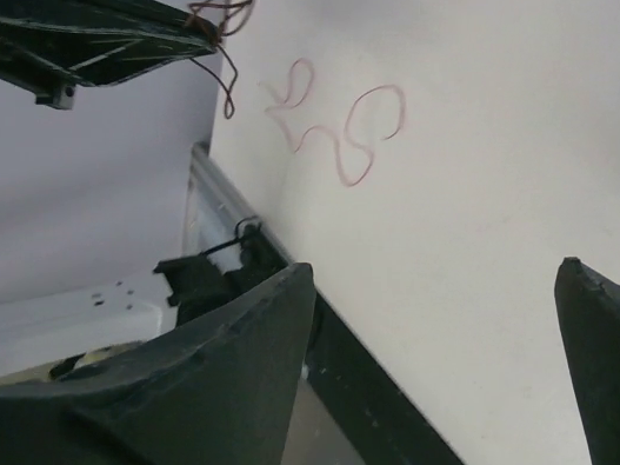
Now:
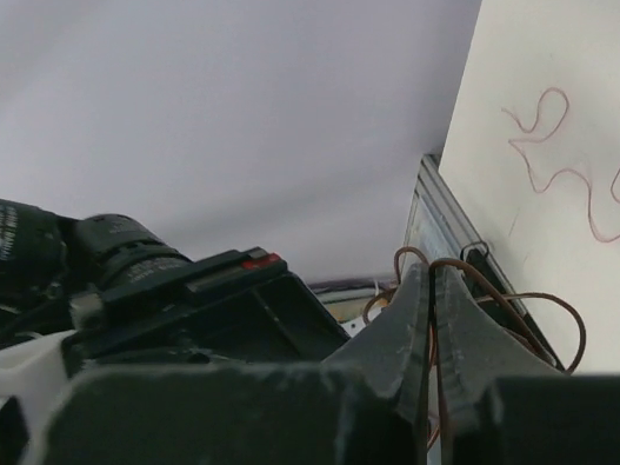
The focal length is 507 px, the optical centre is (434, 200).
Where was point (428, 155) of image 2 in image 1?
[199, 144]
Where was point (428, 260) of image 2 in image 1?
[206, 249]
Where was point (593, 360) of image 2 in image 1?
[355, 293]
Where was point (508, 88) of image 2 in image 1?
[263, 63]
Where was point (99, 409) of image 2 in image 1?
on the gripper
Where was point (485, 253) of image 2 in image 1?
[258, 226]
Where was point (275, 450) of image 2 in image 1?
on the gripper
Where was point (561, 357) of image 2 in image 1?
[331, 300]
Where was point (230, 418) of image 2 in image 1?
on the gripper
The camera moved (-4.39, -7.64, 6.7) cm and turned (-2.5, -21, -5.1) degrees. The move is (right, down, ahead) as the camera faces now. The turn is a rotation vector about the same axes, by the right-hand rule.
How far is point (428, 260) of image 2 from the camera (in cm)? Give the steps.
In image 1: (206, 249)
Lens distortion: small
Corrected for the turn = (206, 249) rotated by (2.5, 21, 5.1) degrees = (404, 212)
Disparity in y = 212 - 260 = -48 px
Pixels from centre = 212 - 200 = 12 px
Depth = (focal length * move down - pixels from centre * move ahead) / disparity = (507 * (-7.64) - 12 * 6.7) / (-48) = (-3873.48 - 80.4) / (-48) = -3953.88 / (-48) = 82.4 cm
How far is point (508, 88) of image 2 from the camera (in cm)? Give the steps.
In image 1: (263, 63)
Lens distortion: small
Corrected for the turn = (263, 63) rotated by (2.5, 21, 5.1) degrees = (467, 40)
Disparity in y = 40 - 88 = -48 px
Pixels from centre = 40 - 200 = -160 px
Depth = (focal length * move down - pixels from centre * move ahead) / disparity = (507 * (-7.64) - (-160) * 6.7) / (-48) = (-3873.48 - (-1072)) / (-48) = -2801.48 / (-48) = 58.4 cm
